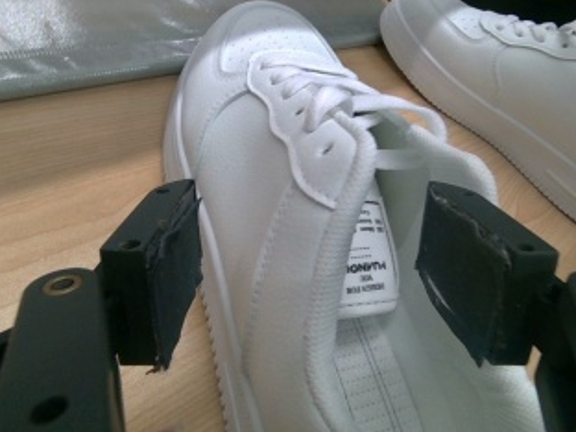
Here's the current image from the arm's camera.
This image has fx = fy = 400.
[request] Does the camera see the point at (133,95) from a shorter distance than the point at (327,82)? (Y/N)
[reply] N
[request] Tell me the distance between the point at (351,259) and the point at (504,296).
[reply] 7.7 centimetres
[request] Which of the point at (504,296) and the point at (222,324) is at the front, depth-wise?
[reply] The point at (504,296)
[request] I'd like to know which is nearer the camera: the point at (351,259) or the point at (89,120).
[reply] The point at (351,259)
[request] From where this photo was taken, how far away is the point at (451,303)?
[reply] 9.3 centimetres
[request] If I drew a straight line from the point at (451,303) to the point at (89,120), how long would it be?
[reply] 19.8 centimetres
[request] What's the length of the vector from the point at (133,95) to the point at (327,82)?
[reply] 12.8 centimetres
